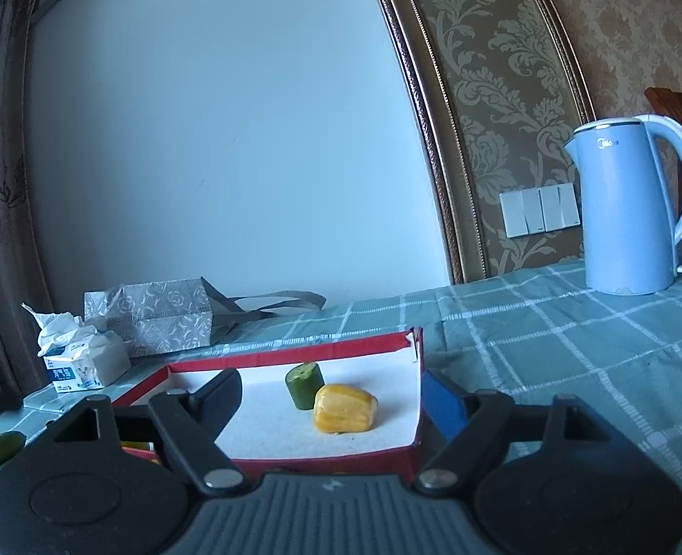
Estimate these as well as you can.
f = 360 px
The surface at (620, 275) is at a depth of 38 centimeters.
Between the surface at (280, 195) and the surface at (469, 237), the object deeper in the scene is the surface at (280, 195).
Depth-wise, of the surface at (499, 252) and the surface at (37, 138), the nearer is the surface at (499, 252).
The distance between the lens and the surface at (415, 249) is 77 centimeters.
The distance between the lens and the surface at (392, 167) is 75 centimeters.
